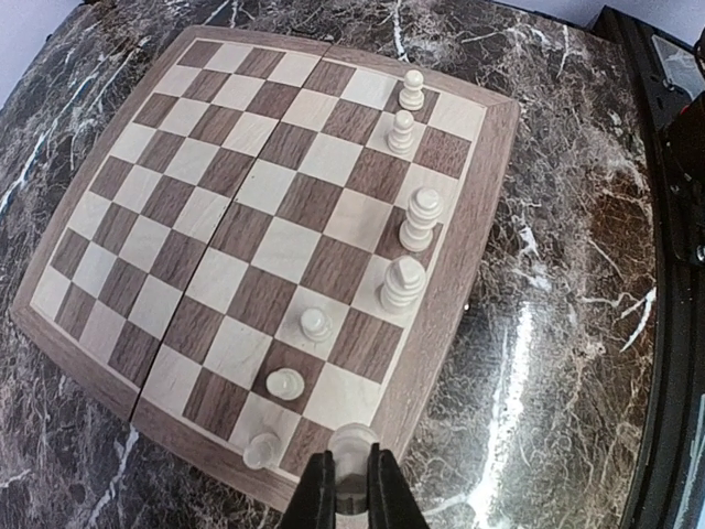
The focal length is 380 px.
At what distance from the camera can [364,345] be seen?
18.7 cm

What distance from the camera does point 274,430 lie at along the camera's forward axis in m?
0.177

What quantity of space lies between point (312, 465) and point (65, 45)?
53.8 centimetres

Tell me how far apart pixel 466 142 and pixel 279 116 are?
120mm

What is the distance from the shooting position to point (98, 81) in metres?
0.299

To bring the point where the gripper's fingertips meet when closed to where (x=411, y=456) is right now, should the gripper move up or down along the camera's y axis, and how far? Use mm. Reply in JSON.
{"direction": "down", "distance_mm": 53}

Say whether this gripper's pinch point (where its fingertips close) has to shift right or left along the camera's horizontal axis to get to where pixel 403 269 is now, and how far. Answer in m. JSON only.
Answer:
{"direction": "right", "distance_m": 0.020}

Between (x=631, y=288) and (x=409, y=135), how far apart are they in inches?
7.24

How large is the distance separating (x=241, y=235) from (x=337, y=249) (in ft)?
0.181

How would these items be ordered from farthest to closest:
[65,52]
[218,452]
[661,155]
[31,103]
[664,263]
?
[65,52] → [31,103] → [661,155] → [664,263] → [218,452]

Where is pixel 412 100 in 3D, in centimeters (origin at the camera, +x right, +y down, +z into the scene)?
(4.3, -10.3, 21.9)

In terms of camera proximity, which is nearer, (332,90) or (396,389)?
(396,389)

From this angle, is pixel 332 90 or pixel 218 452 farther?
pixel 332 90

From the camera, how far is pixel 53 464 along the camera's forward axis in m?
0.197

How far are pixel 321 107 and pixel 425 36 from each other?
0.137 meters

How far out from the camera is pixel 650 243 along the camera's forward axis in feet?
0.705

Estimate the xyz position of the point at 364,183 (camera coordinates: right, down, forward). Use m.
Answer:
(0.012, -0.047, 0.212)

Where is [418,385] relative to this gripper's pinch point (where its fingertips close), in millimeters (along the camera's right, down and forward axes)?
(35, 5, 88)

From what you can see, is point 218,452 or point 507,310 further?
point 507,310

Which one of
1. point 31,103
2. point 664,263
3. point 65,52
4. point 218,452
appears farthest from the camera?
point 65,52

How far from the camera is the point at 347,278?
198 millimetres

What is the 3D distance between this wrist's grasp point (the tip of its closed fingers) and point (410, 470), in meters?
0.120

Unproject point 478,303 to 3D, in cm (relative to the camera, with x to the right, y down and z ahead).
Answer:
(8.0, 2.2, 21.4)

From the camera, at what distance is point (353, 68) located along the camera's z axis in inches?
9.40

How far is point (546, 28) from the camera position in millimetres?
281

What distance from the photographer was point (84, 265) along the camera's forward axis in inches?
8.33

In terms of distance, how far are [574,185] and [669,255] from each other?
0.096 meters
